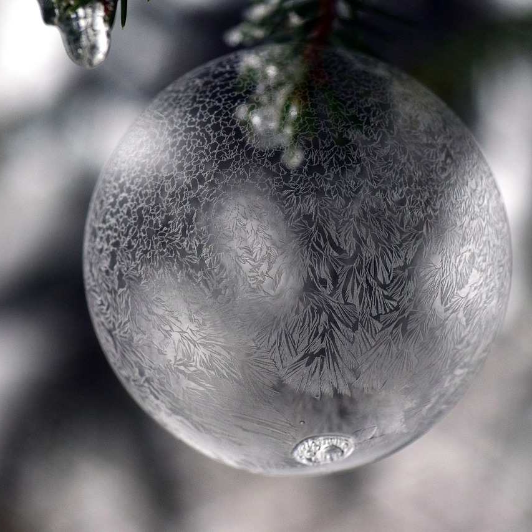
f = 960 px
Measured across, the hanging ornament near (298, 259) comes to 5.4 centimetres.
